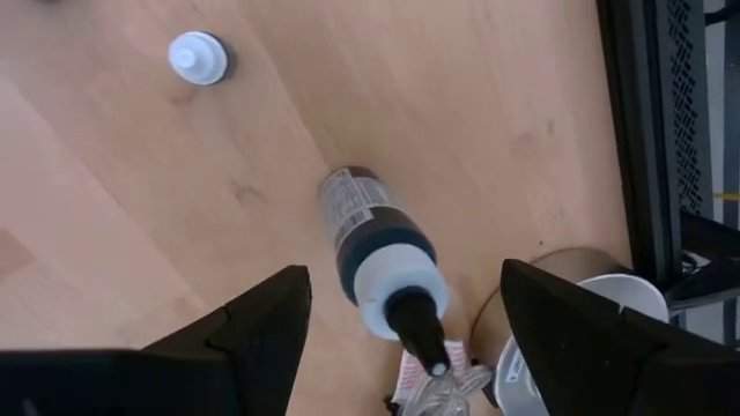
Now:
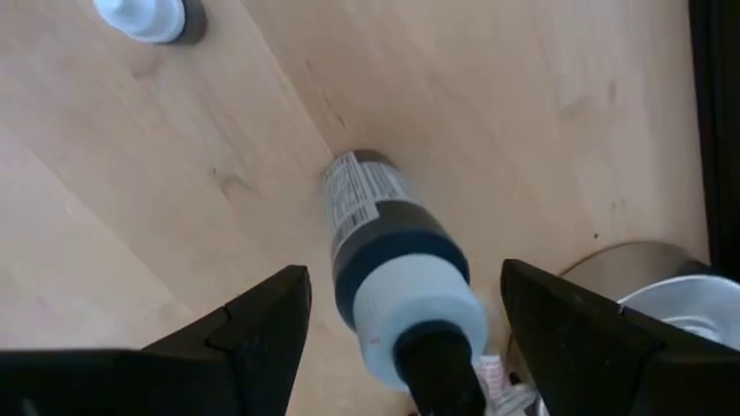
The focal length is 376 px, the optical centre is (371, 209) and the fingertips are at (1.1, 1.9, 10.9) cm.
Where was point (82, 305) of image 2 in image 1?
[107, 294]
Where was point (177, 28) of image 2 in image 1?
[221, 75]
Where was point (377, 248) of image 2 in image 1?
[371, 240]
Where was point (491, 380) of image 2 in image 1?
[456, 364]
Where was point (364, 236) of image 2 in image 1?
[362, 232]
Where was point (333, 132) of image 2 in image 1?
[330, 152]
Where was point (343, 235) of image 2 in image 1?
[346, 231]
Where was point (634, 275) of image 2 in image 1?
[570, 274]
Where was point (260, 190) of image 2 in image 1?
[269, 198]
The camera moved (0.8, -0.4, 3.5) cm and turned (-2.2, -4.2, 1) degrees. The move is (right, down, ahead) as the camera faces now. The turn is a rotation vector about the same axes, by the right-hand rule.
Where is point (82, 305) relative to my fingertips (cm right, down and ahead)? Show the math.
Same point in image 1: (107, 294)
Lens distortion: small
Corrected for the turn = (107, 294) rotated by (2.2, 4.2, -1) degrees = (149, 279)
Disparity in x = 149 - 82 = 67 px
Pixels from centre = 149 - 371 = -222 px
Depth = (focal length · move right - pixels from centre · move ahead) / disparity = (376 · 0.8 - (-222) · 3.5) / 67 = (300.8 - (-777)) / 67 = 1077.8 / 67 = 16.1 cm
Right of the camera ≈ -12.6 cm
Down from the camera ≈ 4.2 cm
Offset = (right, down, depth) - fingertips = (-12.6, 4.2, 16.1) - (1.1, 1.9, 10.9) = (-13.7, 2.3, 5.2) cm
Is that point where the fingertips would close? no
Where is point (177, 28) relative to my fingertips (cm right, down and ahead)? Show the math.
Same point in image 1: (221, 75)
Lens distortion: small
Corrected for the turn = (221, 75) rotated by (2.2, 4.2, -1) degrees = (248, 65)
Disparity in x = 248 - 177 = 71 px
Pixels from centre = 248 - 371 = -123 px
Depth = (focal length · move right - pixels from centre · move ahead) / disparity = (376 · 0.8 - (-123) · 3.5) / 71 = (300.8 - (-430.5)) / 71 = 731.3 / 71 = 10.3 cm
Right of the camera = (x - centre x) · depth / focal length = (177 - 371) · 10.3 / 376 = -5.3 cm
Down from the camera = (y - centre y) · depth / focal length = (28 - 209) · 10.3 / 376 = -5.0 cm
Offset = (right, down, depth) - fingertips = (-5.3, -5.0, 10.3) - (1.1, 1.9, 10.9) = (-6.4, -6.9, -0.6) cm
Is that point where the fingertips would close? no
